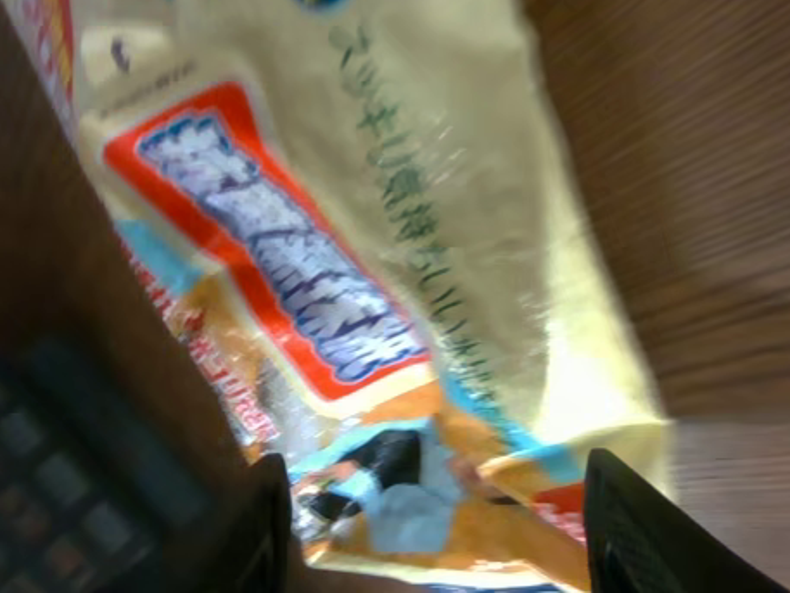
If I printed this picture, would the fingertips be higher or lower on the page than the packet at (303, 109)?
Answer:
lower
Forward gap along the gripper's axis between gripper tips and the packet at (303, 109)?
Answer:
~5.5 centimetres
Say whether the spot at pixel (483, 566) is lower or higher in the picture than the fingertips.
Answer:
lower
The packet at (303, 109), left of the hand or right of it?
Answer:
left
